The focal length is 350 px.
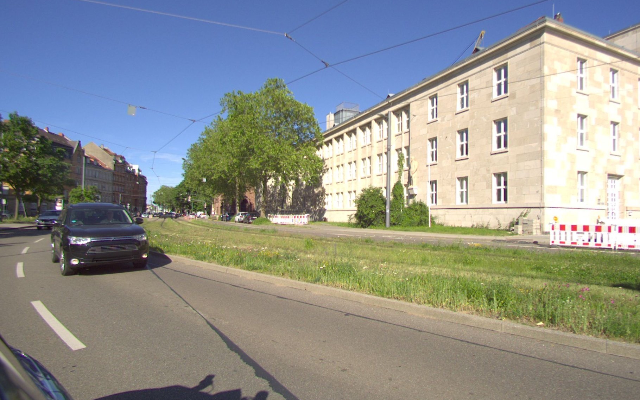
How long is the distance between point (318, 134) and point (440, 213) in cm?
2081

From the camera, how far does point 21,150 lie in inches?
1377

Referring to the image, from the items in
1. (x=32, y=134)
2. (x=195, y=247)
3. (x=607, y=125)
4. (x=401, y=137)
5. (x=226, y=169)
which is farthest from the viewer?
(x=226, y=169)

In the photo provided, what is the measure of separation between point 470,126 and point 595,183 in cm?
843

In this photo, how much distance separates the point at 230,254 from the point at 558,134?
68.6 feet

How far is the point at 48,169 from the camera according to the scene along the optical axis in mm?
42186

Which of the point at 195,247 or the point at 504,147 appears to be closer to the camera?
the point at 195,247

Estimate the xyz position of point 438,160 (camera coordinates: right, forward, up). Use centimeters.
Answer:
(1097, 3243, 357)

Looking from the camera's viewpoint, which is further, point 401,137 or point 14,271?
point 401,137

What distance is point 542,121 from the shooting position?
20645mm

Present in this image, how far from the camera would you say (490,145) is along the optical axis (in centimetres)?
2397

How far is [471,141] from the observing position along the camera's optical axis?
2546cm

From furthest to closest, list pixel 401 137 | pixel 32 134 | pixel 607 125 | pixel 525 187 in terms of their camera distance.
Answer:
pixel 32 134, pixel 401 137, pixel 607 125, pixel 525 187

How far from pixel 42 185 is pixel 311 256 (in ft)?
157

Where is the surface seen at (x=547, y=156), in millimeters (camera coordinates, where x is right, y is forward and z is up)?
(13347, 20503, 2456)

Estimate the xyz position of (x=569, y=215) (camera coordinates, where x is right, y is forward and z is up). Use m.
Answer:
(15.02, 21.09, -0.88)

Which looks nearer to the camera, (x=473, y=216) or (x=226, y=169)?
(x=473, y=216)

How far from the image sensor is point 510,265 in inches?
328

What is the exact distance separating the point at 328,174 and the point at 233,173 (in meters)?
14.9

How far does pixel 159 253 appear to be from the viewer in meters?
11.2

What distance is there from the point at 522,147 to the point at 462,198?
627 cm

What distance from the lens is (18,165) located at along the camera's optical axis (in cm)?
3538

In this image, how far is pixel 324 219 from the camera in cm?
4829
